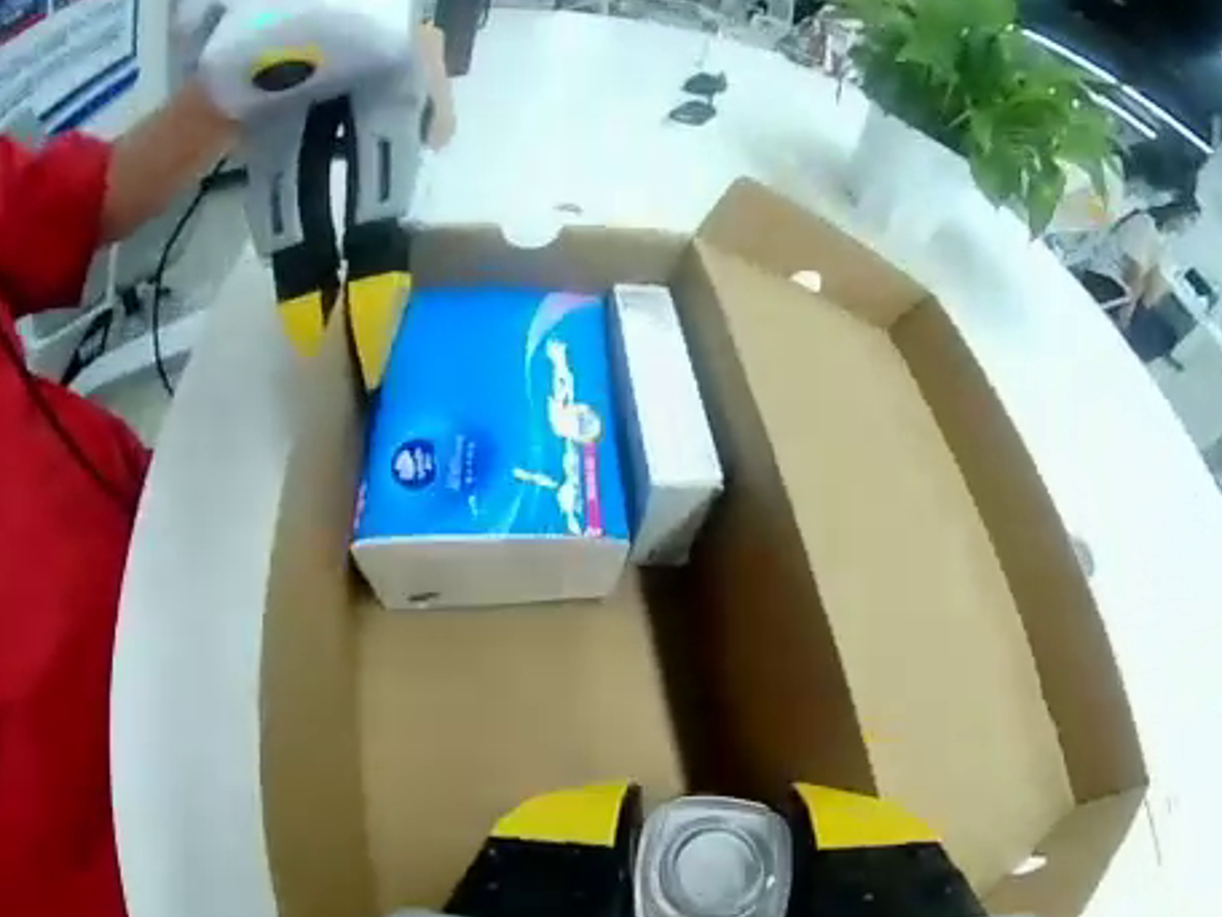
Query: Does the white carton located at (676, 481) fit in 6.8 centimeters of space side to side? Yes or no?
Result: Yes.
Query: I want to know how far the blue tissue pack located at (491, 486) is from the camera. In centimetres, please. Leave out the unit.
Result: 18.4
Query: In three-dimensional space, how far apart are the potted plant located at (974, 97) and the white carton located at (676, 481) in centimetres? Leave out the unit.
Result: 53.5
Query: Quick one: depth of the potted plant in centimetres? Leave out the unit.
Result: 38.0
